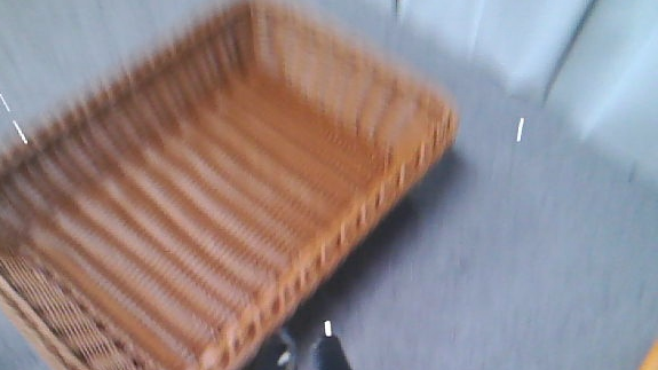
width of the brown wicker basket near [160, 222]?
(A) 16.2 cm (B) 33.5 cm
(B)

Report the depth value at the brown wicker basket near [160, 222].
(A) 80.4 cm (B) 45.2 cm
(B)

